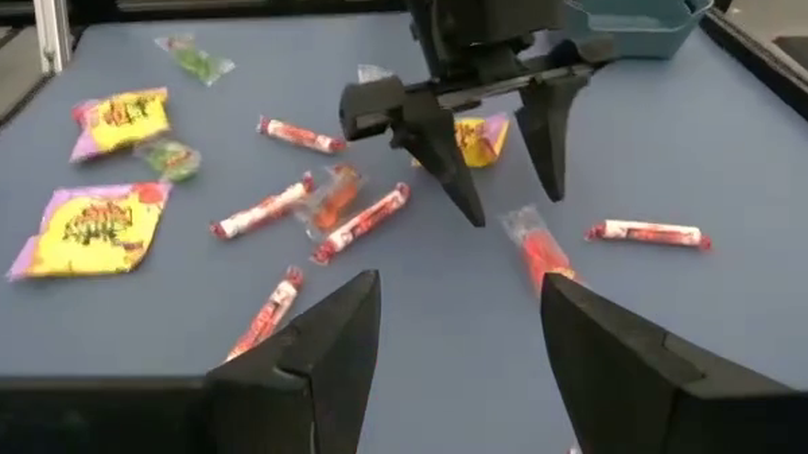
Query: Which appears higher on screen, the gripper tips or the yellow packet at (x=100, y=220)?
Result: the yellow packet at (x=100, y=220)
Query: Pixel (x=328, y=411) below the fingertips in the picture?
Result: yes
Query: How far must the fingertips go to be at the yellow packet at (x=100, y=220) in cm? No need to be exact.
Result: ~30 centimetres
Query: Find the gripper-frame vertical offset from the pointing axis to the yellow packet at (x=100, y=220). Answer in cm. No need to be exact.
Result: down by 5 centimetres
